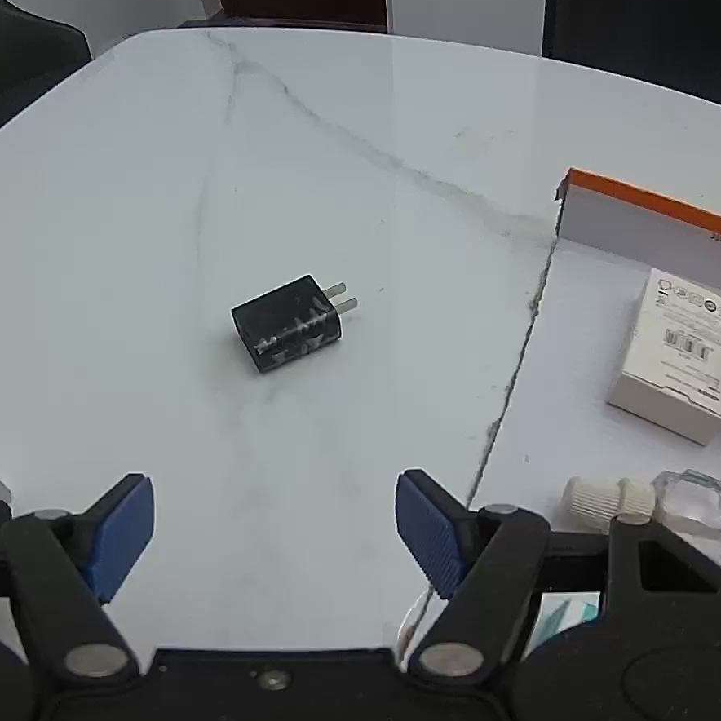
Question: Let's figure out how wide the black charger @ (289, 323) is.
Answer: My estimate is 37 mm.

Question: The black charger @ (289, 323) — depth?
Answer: Around 287 mm.

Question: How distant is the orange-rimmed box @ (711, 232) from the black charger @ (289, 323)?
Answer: The distance is about 234 mm.

